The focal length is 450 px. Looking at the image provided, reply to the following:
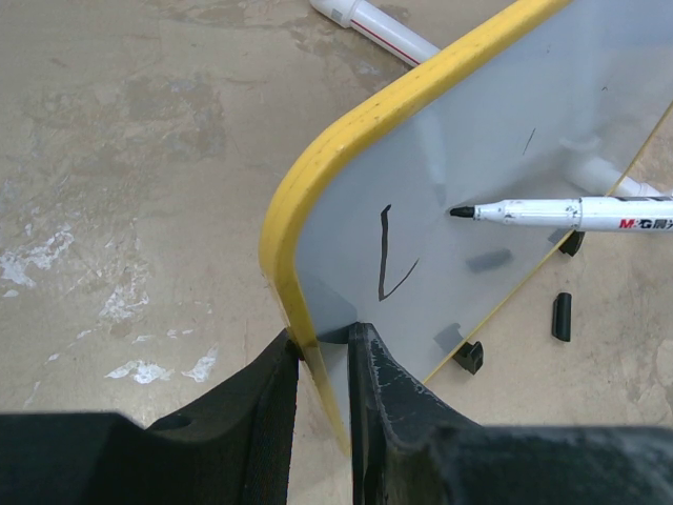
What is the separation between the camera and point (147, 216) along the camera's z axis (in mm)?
343

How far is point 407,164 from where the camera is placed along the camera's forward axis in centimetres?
10.3

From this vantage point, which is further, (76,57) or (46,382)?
(76,57)

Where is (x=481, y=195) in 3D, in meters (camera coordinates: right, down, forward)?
(0.049, -0.019, 0.150)

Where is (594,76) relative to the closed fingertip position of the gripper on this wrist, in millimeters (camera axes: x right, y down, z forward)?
(90, -86, 3)

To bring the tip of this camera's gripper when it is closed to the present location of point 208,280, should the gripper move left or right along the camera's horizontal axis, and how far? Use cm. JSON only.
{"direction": "left", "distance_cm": 9.3}

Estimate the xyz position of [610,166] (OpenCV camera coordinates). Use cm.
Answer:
(15.9, -5.0, 25.4)

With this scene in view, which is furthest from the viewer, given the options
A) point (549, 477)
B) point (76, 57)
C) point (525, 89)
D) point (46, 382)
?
point (76, 57)

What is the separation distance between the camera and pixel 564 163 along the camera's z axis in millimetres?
189

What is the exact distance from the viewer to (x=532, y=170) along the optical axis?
6.66 inches

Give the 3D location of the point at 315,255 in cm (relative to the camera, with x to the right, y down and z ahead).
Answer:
(-0.4, 0.1, 10.0)

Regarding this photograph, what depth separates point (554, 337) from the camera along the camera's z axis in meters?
0.381

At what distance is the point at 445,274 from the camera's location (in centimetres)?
17.9

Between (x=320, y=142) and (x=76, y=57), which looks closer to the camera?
(x=320, y=142)

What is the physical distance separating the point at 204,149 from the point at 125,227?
0.282 feet

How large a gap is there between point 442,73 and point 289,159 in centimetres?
29.9

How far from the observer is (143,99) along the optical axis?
0.369 m

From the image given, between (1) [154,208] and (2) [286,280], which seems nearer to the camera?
(2) [286,280]

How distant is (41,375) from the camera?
30.1 cm

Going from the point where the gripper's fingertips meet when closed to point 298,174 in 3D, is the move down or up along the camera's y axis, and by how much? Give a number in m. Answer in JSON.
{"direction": "up", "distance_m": 0.040}

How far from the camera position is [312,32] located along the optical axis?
0.419 meters

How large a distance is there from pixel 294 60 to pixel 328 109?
5.6 cm

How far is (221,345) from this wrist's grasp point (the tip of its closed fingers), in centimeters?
20.1

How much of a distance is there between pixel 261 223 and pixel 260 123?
89mm

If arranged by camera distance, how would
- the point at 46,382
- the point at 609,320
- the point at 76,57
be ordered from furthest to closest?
the point at 609,320 → the point at 76,57 → the point at 46,382

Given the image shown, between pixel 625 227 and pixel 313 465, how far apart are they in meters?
0.269

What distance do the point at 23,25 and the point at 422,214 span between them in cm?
40.1
